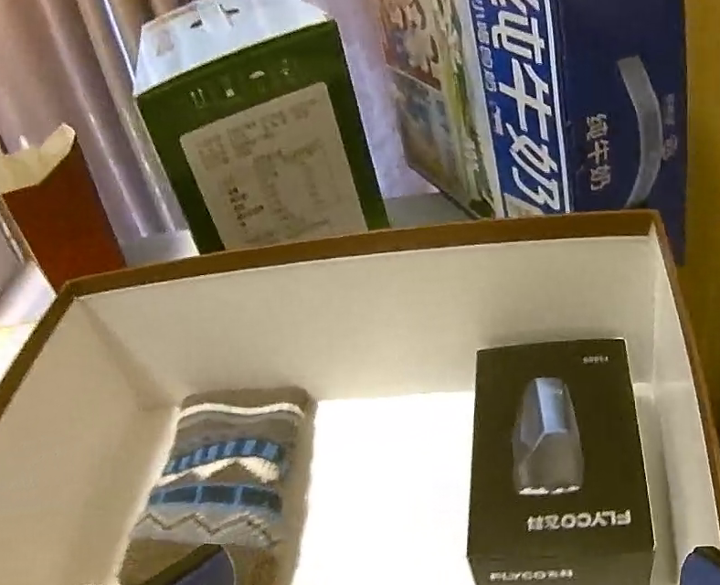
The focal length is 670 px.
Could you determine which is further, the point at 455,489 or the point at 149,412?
the point at 149,412

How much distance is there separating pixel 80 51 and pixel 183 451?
1294 millimetres

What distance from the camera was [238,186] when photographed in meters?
0.422

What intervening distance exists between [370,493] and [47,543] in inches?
7.47

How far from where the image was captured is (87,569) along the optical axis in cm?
36.5

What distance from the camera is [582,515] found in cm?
26.4

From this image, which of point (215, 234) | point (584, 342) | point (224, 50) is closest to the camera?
point (584, 342)

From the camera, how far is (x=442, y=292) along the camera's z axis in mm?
350

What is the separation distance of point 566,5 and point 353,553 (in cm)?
29.9

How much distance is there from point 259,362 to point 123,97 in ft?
4.005

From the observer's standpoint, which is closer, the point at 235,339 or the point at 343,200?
the point at 235,339

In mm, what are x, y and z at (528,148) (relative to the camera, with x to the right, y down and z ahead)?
(99, -89, 400)

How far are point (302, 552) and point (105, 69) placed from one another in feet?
4.413

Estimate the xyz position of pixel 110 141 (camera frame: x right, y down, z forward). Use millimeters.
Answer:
(-591, -365, 1514)

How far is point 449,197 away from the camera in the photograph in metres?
0.572

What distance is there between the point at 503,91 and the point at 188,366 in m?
0.258

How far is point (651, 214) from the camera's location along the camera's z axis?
297 millimetres

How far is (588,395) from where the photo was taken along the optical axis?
1.026 ft

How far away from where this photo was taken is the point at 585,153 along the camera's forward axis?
0.360 meters

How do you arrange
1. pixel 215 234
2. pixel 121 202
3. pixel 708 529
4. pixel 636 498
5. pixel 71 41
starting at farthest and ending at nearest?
pixel 121 202
pixel 71 41
pixel 215 234
pixel 636 498
pixel 708 529

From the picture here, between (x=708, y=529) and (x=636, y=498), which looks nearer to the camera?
(x=708, y=529)

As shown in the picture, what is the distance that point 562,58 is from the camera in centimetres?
32.8

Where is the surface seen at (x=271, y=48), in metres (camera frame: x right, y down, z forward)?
(-0.054, -0.143, 0.383)
